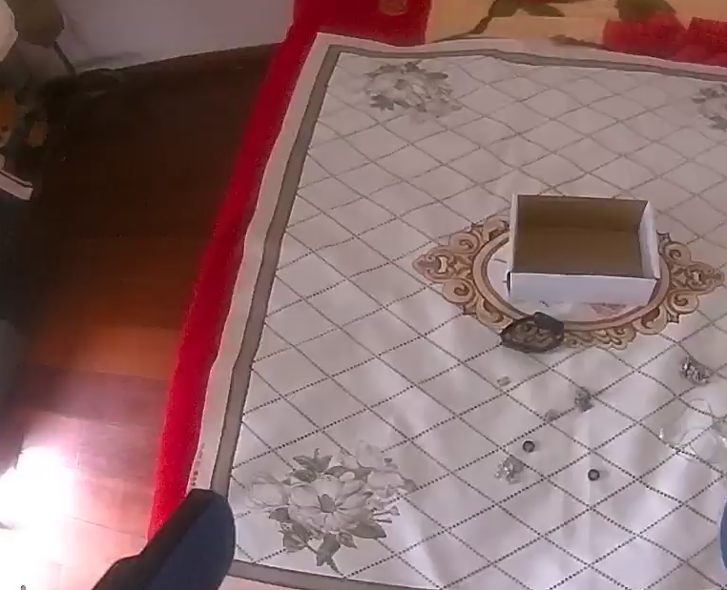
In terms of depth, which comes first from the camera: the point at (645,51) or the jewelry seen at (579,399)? jewelry seen at (579,399)
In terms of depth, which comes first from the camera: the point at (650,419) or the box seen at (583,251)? point at (650,419)
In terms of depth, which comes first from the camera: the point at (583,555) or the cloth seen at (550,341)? point at (583,555)
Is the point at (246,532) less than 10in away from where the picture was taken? No.
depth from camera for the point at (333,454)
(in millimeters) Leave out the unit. 665
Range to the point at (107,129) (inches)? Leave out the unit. 69.7
